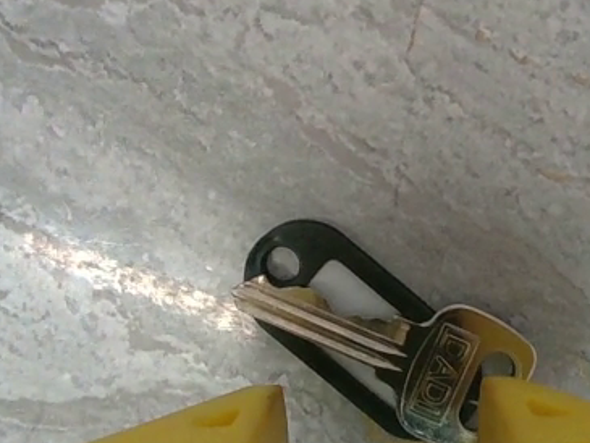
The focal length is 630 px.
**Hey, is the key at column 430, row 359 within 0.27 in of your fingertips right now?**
No.

